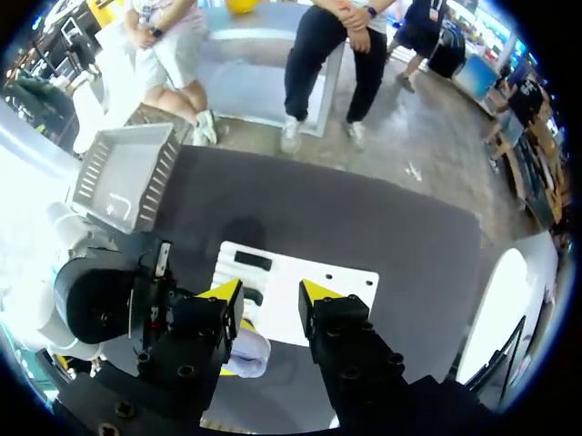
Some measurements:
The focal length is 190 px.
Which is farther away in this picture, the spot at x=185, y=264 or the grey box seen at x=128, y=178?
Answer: the grey box seen at x=128, y=178
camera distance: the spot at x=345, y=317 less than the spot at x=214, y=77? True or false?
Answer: true
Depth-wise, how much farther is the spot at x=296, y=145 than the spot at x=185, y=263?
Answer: 79.9 centimeters
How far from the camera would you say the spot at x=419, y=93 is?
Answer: 127.5 centimeters
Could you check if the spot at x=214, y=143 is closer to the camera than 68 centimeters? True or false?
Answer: false
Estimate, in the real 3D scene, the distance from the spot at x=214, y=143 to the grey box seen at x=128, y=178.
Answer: 93.1 centimeters
